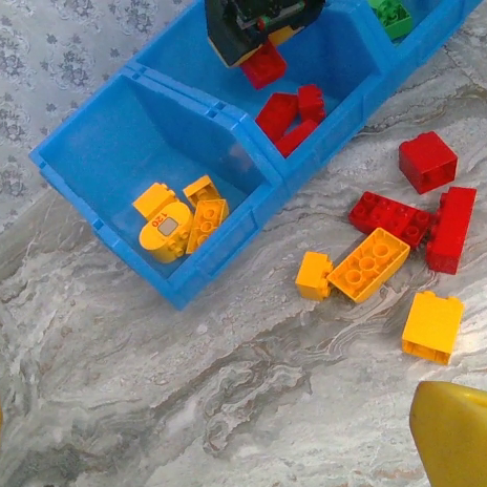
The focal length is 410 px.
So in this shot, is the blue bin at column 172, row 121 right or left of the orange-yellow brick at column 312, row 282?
Left.
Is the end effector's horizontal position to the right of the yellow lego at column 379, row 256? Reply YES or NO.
NO.
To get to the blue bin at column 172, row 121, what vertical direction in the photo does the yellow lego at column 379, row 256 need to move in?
Up.
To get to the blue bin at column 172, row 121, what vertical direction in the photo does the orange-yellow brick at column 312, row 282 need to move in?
Up.
